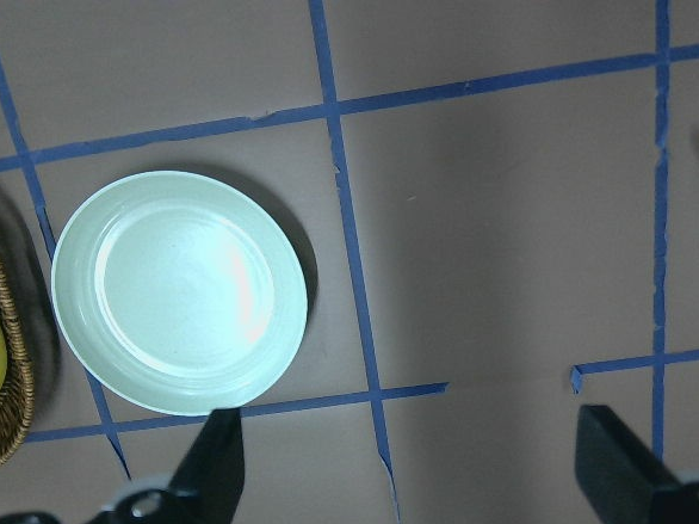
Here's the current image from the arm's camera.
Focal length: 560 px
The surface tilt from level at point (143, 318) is 2°.
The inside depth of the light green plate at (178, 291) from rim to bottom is 17 mm.
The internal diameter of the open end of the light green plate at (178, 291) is 186 mm.
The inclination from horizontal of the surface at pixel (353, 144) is 0°.
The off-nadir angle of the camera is 15°.
